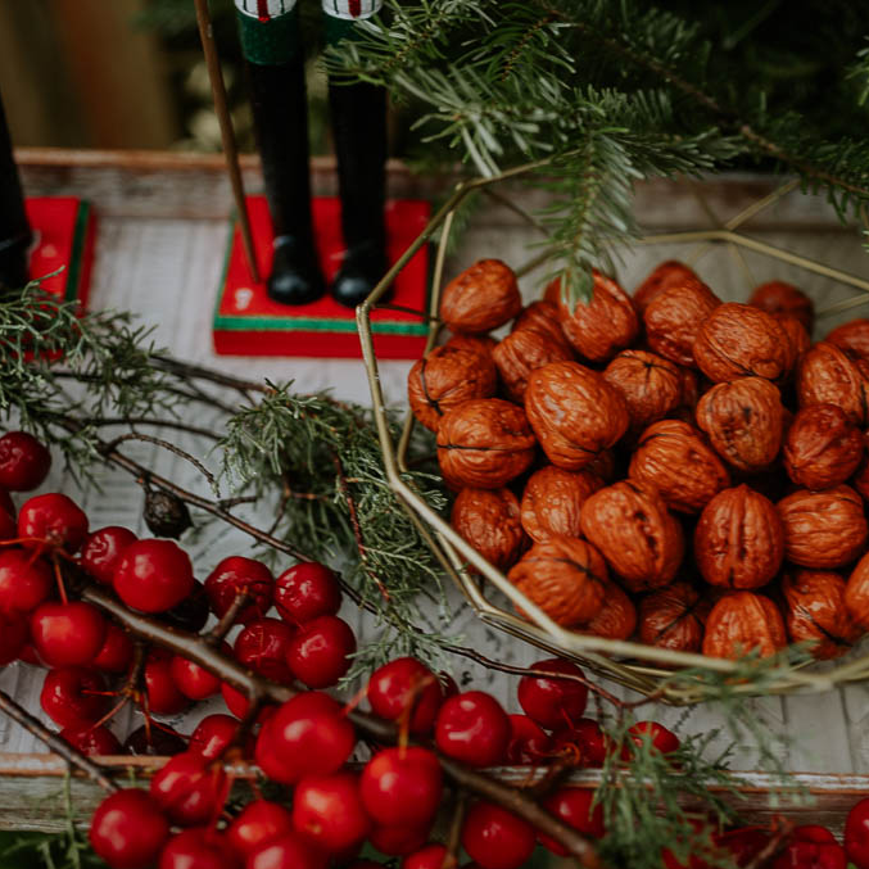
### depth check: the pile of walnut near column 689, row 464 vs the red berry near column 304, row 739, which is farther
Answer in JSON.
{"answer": "pile of walnut"}

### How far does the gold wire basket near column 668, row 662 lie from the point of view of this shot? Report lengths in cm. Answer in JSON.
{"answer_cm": 48.5}

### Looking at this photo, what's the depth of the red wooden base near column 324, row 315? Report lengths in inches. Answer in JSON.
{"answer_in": 24.9}

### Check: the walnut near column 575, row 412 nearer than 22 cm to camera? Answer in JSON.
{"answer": false}

